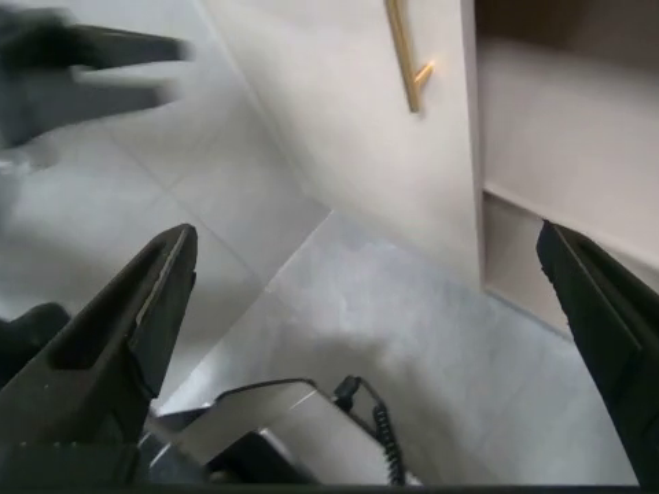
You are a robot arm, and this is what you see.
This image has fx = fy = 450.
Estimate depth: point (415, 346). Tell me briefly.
87 centimetres, roughly.

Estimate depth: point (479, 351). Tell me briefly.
82 centimetres, roughly.

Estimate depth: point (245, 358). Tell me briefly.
104 centimetres, roughly.

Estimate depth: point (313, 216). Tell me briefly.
104 centimetres, roughly.

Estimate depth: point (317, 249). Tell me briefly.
104 centimetres, roughly.

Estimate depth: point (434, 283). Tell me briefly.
90 centimetres, roughly.

